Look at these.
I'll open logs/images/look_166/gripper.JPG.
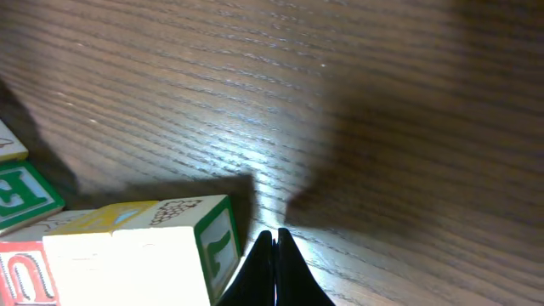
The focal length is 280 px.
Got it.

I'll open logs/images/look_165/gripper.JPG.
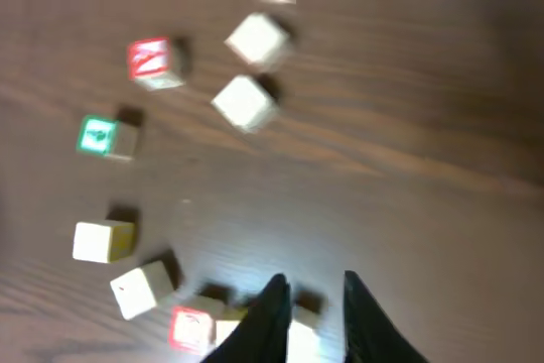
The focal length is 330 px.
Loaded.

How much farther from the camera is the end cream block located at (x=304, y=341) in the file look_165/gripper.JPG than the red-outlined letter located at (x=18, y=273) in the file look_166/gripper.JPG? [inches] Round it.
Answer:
5
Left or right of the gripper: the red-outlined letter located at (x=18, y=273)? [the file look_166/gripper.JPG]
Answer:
left
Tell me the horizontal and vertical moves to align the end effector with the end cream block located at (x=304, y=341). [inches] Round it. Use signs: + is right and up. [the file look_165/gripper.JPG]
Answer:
0, -5
